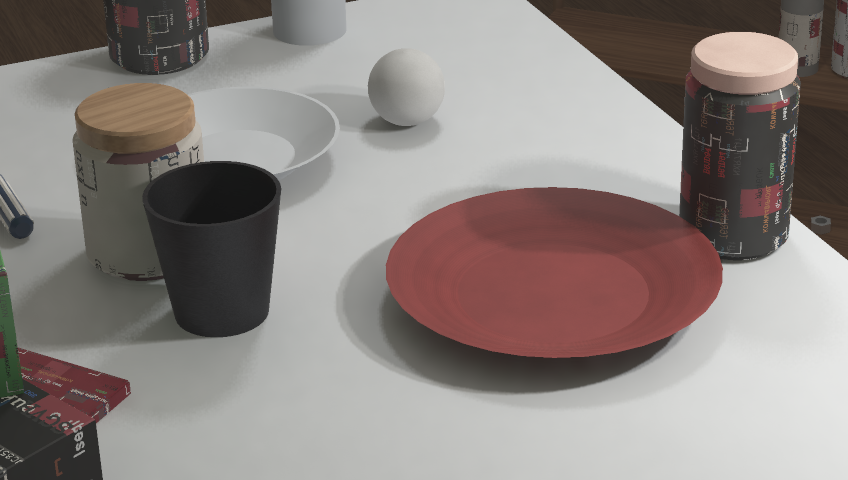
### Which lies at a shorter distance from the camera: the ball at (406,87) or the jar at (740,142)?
The jar

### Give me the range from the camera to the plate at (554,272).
1.28 meters

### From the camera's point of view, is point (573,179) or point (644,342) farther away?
Point (573,179)

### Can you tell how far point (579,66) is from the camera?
1.56 meters

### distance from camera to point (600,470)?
1.10 meters

